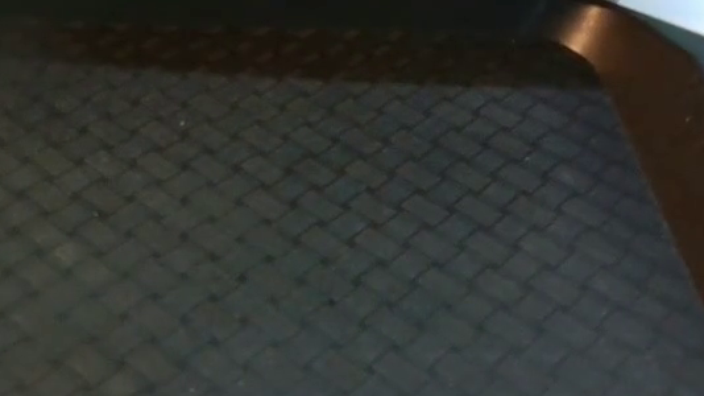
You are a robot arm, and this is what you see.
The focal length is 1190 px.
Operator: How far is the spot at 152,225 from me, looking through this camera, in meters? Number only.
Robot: 0.31
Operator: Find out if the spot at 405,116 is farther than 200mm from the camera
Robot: yep
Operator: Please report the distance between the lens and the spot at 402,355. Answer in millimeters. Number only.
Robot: 287
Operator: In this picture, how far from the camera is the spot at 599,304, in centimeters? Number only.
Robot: 31
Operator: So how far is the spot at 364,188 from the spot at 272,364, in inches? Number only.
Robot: 3
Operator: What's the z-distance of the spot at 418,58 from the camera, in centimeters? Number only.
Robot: 38
